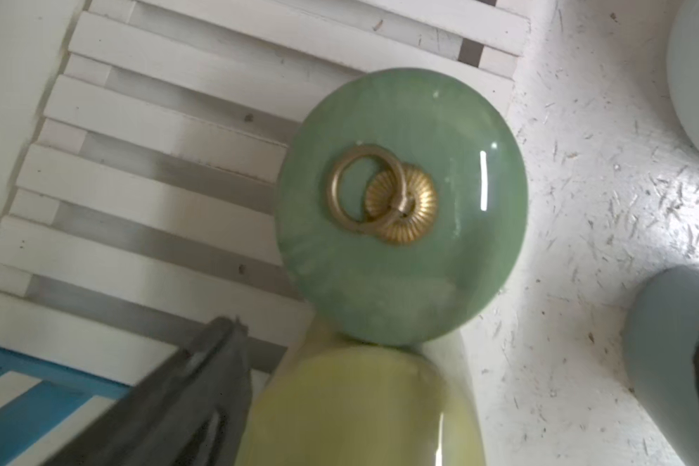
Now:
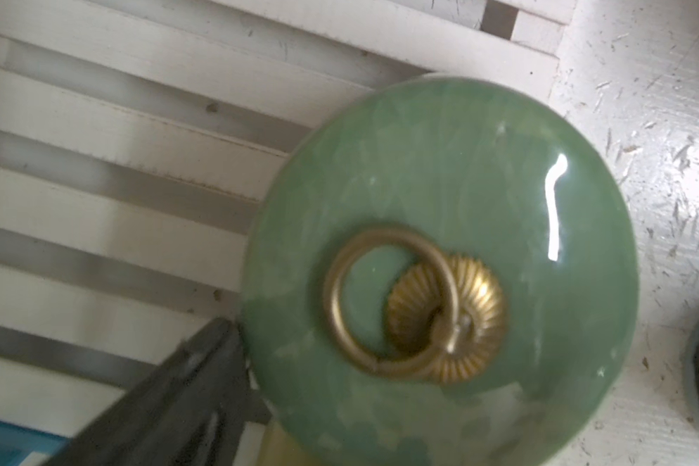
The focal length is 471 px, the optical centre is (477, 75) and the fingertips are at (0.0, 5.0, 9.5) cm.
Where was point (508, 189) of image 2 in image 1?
[438, 127]
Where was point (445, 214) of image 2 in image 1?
[401, 140]
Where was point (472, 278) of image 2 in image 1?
[415, 178]
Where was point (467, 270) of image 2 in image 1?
[413, 173]
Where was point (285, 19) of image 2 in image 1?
[310, 51]
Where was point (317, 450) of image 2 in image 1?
[320, 298]
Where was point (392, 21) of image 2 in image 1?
[389, 53]
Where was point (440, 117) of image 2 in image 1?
[398, 87]
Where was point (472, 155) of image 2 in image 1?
[417, 108]
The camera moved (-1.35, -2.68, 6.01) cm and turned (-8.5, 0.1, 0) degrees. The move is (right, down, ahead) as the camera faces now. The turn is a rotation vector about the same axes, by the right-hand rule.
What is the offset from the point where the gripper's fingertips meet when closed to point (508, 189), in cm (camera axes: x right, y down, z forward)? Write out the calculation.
In image 1: (438, 127)
Lens distortion: small
Without the rotation = (438, 127) rotated by (8.5, -0.1, 0) degrees = (437, 57)
Disparity in y = 57 - 189 = -132 px
Pixels from centre = 57 - 75 = -18 px
Depth = (focal length * move down - pixels from centre * move ahead) / disparity = (471 * (-2.68) - (-18) * 6.01) / (-132) = (-1262.28 - (-108.18)) / (-132) = -1154.1 / (-132) = 8.7 cm
Right of the camera = (x - centre x) * depth / focal length = (508 - 477) * 8.7 / 471 = 0.6 cm
Down from the camera = (y - centre y) * depth / focal length = (189 - 75) * 8.7 / 471 = 2.1 cm
From the fingertips = (right, down, depth) - fingertips = (0.6, 2.1, 8.7) - (0.0, 5.0, 9.5) = (0.6, -2.9, -0.8) cm
Between the fingers? no
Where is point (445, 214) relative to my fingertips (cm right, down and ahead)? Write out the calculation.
In image 1: (401, 140)
Lens distortion: small
Without the rotation = (401, 140) rotated by (8.5, -0.1, 0) degrees = (401, 70)
Disparity in y = 70 - 214 = -144 px
Pixels from centre = 70 - 75 = -5 px
Depth = (focal length * move down - pixels from centre * move ahead) / disparity = (471 * (-2.68) - (-5) * 6.01) / (-144) = (-1262.28 - (-30.05)) / (-144) = -1232.23 / (-144) = 8.6 cm
Right of the camera = (x - centre x) * depth / focal length = (445 - 477) * 8.6 / 471 = -0.6 cm
Down from the camera = (y - centre y) * depth / focal length = (214 - 75) * 8.6 / 471 = 2.5 cm
From the fingertips = (right, down, depth) - fingertips = (-0.6, 2.5, 8.6) - (0.0, 5.0, 9.5) = (-0.6, -2.5, -0.9) cm
Between the fingers? no
